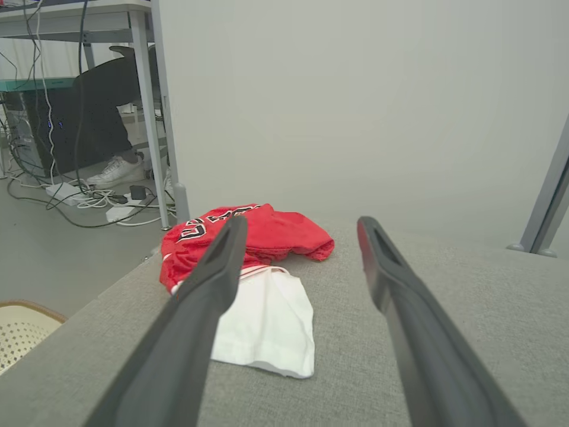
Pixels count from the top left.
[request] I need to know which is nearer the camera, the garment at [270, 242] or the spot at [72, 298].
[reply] the garment at [270, 242]
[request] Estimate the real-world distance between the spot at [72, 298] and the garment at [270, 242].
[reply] 79.4 centimetres
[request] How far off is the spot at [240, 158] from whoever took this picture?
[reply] 82.9 centimetres
